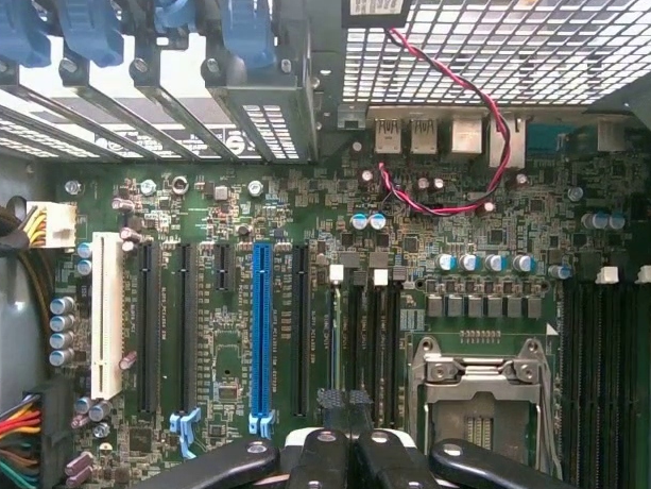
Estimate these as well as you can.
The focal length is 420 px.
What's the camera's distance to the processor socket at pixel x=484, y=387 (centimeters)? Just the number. 21.6
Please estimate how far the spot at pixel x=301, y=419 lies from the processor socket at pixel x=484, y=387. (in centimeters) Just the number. 9.8
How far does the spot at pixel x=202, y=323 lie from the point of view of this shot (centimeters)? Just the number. 22.6
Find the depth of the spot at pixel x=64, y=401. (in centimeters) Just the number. 21.5
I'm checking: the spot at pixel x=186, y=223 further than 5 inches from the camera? Yes.
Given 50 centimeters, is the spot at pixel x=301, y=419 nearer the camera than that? Yes.
